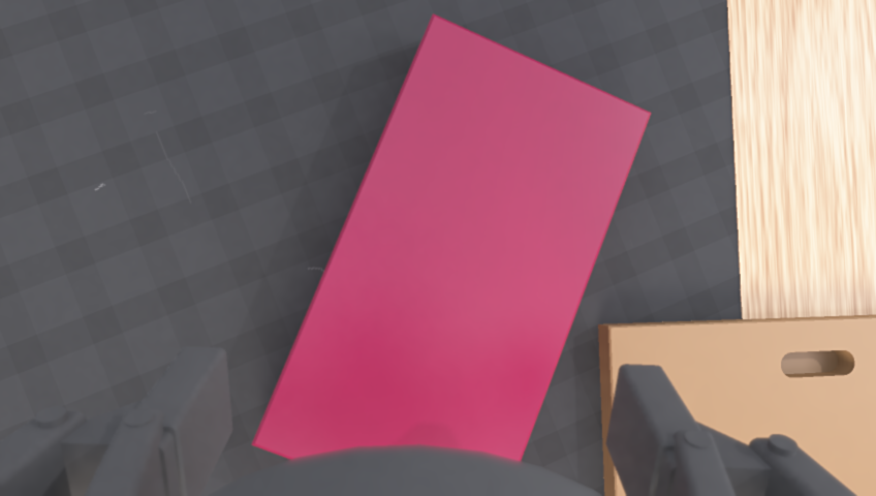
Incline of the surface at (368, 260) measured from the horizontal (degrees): 0
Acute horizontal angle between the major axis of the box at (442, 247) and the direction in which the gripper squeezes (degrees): 70
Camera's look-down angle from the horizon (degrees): 82
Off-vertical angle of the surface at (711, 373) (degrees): 90
